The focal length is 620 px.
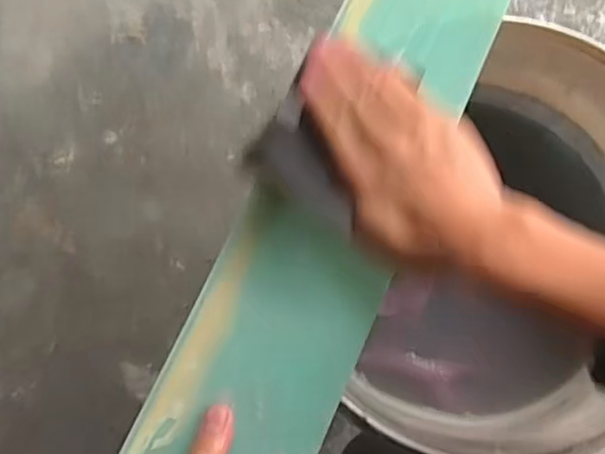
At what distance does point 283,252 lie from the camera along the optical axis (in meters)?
0.389

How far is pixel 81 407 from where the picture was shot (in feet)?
2.443

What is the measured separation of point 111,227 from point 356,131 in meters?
0.475

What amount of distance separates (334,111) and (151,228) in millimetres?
432

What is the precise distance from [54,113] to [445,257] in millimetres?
624

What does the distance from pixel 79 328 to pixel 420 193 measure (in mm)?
539

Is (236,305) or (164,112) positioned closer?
(236,305)

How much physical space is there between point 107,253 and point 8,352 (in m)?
0.153

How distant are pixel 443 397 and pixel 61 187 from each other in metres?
0.526

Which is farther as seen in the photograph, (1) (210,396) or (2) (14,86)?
(2) (14,86)

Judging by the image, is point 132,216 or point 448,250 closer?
point 448,250

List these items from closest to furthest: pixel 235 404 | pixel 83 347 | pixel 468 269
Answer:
1. pixel 468 269
2. pixel 235 404
3. pixel 83 347

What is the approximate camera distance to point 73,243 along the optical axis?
783 mm

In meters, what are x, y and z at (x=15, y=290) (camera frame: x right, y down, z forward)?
(-0.327, 0.072, 0.783)

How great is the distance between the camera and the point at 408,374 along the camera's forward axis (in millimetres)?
522

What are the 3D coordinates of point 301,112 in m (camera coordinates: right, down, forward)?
(0.001, -0.074, 0.405)

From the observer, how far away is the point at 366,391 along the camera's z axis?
1.678 feet

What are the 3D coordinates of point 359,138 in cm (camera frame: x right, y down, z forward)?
(3.6, -5.4, 37.5)

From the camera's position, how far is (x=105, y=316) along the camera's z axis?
2.484 feet

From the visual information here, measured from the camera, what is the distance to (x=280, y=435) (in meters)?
0.381

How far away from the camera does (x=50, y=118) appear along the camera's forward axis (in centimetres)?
80.8

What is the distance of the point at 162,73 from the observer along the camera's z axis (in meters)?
0.807

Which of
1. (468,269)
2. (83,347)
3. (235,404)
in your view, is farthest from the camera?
(83,347)
